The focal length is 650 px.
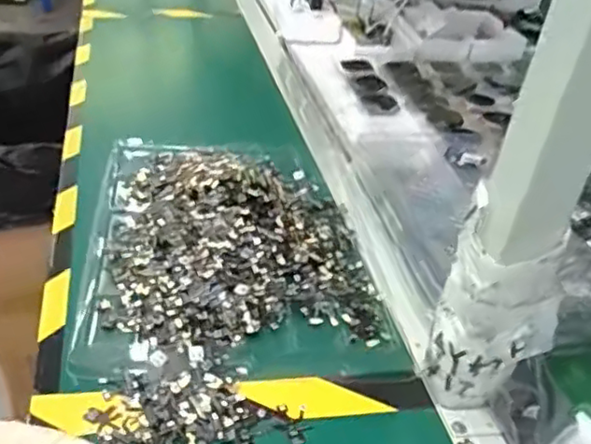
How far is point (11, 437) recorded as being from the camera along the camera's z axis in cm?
28.5

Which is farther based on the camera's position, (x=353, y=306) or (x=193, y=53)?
(x=193, y=53)

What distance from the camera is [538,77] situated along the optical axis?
15.49 inches

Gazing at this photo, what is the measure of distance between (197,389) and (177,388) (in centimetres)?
1.5

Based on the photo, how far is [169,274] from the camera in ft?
1.889

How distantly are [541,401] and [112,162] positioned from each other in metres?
0.526

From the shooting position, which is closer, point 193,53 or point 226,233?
point 226,233

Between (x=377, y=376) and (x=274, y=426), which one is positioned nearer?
(x=274, y=426)

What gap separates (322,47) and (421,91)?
0.239m

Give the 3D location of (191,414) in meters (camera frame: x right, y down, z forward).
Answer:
(-0.075, 0.139, 0.456)

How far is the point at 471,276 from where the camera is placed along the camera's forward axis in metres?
0.444

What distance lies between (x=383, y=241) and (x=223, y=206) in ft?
0.536

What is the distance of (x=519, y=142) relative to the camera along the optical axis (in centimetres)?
40.9

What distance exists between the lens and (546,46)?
1.268 feet

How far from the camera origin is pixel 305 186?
29.38 inches

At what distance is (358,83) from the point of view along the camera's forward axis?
0.999 metres

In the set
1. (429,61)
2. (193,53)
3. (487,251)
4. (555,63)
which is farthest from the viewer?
(193,53)

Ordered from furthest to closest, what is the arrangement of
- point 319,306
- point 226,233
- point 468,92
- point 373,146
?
point 468,92 → point 373,146 → point 226,233 → point 319,306

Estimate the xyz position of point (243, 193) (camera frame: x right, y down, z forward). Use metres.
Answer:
(-0.055, -0.028, 0.676)

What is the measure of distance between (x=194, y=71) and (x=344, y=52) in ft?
1.694

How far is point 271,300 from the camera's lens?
57.1 centimetres

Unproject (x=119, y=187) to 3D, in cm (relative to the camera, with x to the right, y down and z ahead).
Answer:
(-19.4, -3.8, 70.8)

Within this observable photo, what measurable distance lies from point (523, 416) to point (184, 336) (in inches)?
10.04
